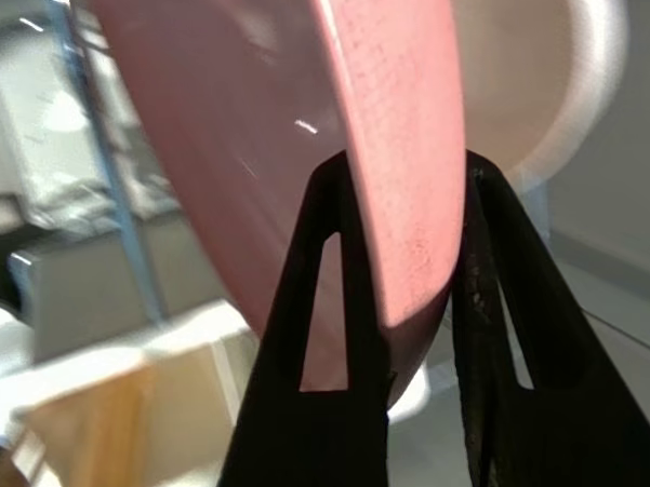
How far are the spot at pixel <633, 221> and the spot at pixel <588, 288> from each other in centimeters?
9.0cm
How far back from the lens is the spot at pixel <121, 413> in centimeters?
29.7cm
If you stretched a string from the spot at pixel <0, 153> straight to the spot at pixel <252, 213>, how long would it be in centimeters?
70.7cm
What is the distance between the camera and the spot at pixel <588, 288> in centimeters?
51.7cm
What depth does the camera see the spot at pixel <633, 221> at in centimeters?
44.0cm
